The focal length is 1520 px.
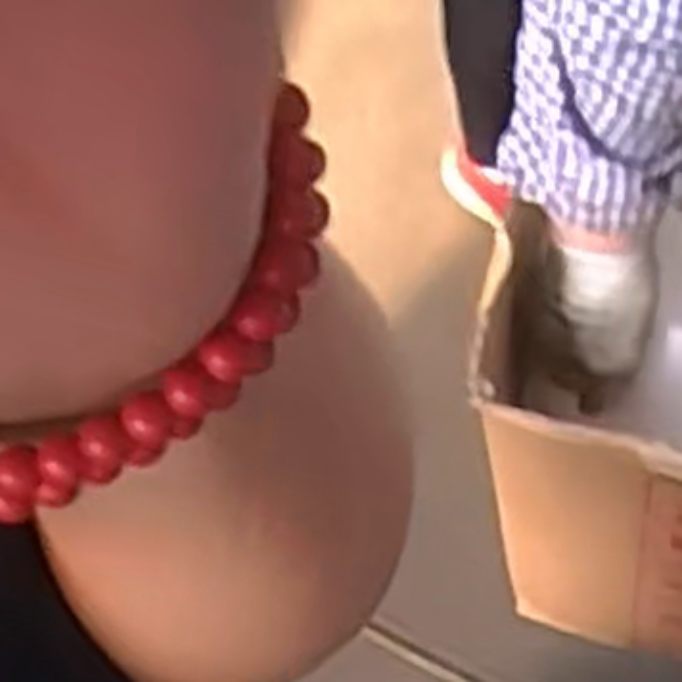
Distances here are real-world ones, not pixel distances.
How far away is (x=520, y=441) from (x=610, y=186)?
159 millimetres

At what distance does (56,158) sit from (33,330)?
15 millimetres

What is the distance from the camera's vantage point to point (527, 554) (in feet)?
3.87

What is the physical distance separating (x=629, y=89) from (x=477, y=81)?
483 mm

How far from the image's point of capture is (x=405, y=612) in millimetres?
1311

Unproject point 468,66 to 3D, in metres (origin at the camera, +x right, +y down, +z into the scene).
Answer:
(0.103, -0.218, 1.232)

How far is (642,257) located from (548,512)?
0.23 meters

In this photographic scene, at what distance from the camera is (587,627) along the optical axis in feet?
4.12

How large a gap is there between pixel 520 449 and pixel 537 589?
36.4 centimetres

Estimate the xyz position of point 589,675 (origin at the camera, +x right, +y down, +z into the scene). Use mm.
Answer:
(211, 284, 1267)

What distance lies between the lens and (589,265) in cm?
91.5

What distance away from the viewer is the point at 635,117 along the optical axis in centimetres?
77.8

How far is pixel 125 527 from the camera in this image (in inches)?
6.91

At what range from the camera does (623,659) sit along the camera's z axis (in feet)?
4.17

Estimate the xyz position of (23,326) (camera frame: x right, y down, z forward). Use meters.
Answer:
(-0.019, -0.001, 0.096)

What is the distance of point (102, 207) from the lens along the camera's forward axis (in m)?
0.09

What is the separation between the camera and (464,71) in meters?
1.24
